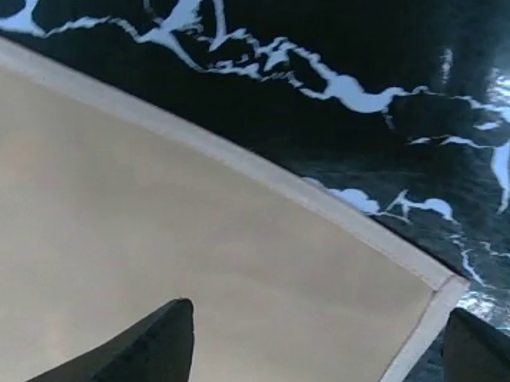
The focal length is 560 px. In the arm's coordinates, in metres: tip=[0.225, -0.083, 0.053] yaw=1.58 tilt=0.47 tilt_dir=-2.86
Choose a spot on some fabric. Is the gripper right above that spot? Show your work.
Fabric: at (33, 206)
Spot straight below the gripper: (330, 253)
Gap right in the picture ~ -0.104 m
Gap up in the picture ~ 0.013 m
Picture right, in the arm's axes = (cos(yaw), sin(yaw)) = (cos(1.58), sin(1.58)) = (-0.009, 1.000)
Picture up, in the arm's axes = (-sin(yaw), cos(yaw)) = (-1.000, -0.009)
Move = gap right * picture right + gap up * picture up = -0.104 * (-0.009, 1.000) + 0.013 * (-1.000, -0.009) = (-0.012, -0.104) m
Goal = tip + move = (0.225, -0.083) + (-0.012, -0.104) = (0.213, -0.187) m
Length of the move = sqrt((-0.012)**2 + (-0.104)**2) = 0.105 m
Lined up (within 0.02 m)? 0.105 >= 0.02, so no
